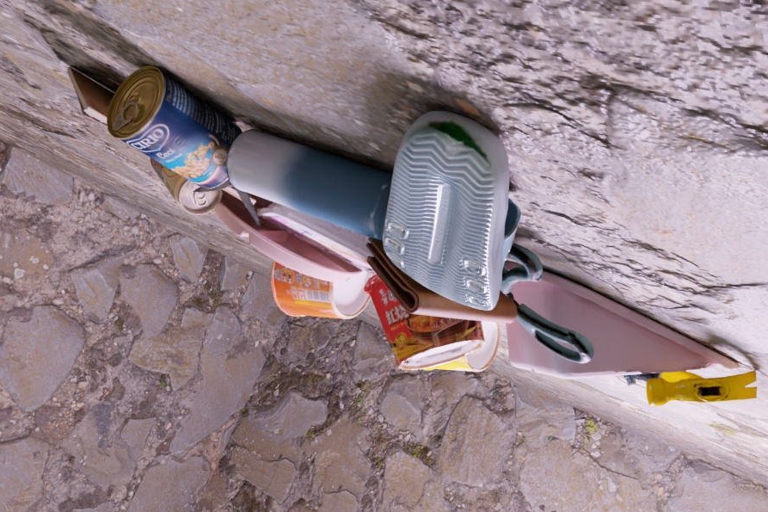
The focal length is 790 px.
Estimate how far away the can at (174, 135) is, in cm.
77.0
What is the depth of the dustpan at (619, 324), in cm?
93.7
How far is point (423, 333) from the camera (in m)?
0.899
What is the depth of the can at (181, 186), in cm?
99.3
